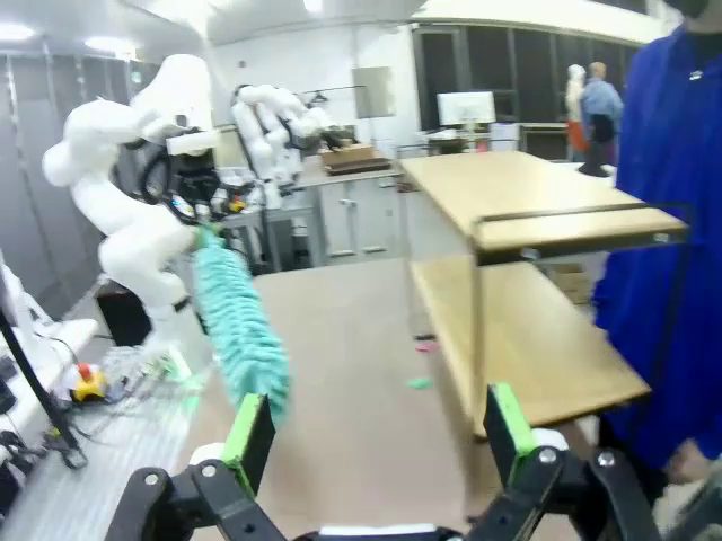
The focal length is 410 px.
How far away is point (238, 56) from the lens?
4.740 meters

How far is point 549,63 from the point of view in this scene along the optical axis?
16.868ft

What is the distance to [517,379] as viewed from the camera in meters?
0.396

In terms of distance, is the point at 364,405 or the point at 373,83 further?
the point at 373,83

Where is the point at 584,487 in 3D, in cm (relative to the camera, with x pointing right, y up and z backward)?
(5.6, -5.2, -8.2)

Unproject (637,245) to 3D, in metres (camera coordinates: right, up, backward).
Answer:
(0.216, 0.028, -0.265)

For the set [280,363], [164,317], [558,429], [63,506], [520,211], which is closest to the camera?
[520,211]

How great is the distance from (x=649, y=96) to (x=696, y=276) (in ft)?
0.910

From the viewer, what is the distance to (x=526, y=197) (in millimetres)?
357

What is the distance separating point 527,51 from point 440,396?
20.581 feet

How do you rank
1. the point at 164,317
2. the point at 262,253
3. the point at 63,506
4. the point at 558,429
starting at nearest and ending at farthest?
the point at 558,429, the point at 63,506, the point at 164,317, the point at 262,253

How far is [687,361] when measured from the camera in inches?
17.53

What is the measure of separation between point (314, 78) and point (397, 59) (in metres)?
1.276

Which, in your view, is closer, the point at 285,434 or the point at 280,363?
the point at 280,363

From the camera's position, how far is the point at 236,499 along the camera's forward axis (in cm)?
8.4

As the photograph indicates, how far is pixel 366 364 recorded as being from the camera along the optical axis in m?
0.715

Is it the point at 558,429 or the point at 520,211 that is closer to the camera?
the point at 520,211

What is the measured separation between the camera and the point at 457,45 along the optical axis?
5.198 meters

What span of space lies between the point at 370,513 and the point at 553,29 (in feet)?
21.850

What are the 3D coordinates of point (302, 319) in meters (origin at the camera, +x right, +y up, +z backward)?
(-0.129, -0.085, -0.885)

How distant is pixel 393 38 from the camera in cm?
517.4

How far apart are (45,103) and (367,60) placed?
4.252m

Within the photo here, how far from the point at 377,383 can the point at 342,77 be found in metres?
5.548
